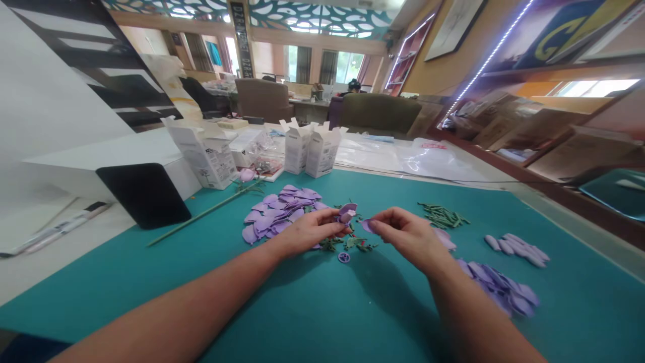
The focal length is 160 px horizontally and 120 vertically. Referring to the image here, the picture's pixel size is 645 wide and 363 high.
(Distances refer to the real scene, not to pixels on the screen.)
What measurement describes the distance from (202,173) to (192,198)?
0.302ft

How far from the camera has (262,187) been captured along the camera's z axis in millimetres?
482

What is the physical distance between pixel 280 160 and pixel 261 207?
0.27 metres

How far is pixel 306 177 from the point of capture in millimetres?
575

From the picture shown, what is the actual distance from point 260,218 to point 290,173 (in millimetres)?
266

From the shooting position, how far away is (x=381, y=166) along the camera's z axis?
0.70 metres

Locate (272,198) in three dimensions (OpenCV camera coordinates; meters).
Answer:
(-0.135, 0.061, 0.436)

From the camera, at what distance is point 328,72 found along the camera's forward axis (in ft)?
17.08

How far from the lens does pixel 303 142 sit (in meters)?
0.47

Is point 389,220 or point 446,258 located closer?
point 446,258

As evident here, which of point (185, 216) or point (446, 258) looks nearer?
point (446, 258)

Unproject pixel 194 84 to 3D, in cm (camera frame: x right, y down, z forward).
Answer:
(-182.2, -186.4, 226.3)

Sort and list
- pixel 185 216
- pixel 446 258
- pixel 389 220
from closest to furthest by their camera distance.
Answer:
pixel 446 258 → pixel 389 220 → pixel 185 216

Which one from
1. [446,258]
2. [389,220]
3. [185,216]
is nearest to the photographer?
[446,258]

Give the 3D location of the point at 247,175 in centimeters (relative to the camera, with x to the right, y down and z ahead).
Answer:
(-19.9, -2.3, 42.5)

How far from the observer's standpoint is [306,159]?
53.8 cm

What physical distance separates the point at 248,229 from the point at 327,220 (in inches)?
7.00

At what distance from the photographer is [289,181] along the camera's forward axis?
539 millimetres

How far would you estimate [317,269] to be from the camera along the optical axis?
0.29m

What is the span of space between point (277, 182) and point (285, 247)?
0.34 meters

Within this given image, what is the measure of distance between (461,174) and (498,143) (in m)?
0.35

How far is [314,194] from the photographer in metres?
0.46
